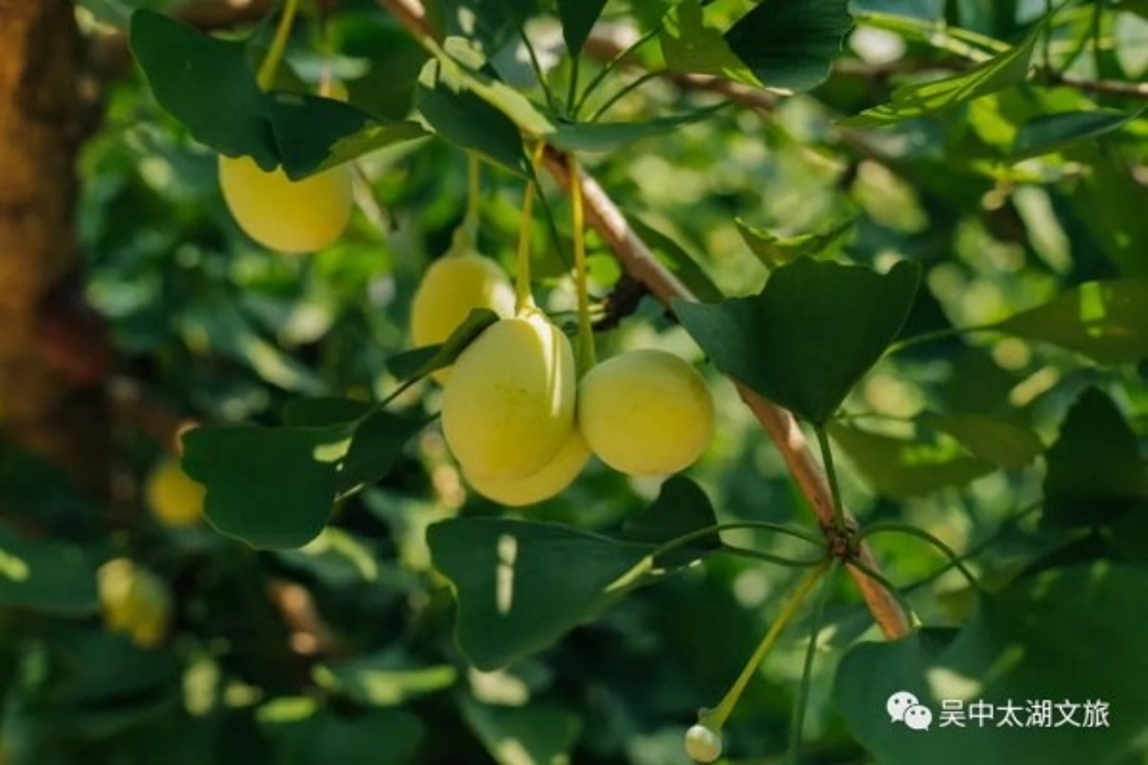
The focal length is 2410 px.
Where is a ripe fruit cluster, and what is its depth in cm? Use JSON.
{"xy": [546, 396], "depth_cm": 39.4}
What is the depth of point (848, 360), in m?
0.39
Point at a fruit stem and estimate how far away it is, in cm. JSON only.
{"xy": [580, 272], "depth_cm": 41.1}
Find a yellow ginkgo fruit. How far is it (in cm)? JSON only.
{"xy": [287, 205], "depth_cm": 42.8}
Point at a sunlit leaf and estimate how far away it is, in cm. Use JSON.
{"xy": [245, 106], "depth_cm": 40.2}
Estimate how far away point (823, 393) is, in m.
0.40
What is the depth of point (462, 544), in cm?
37.9
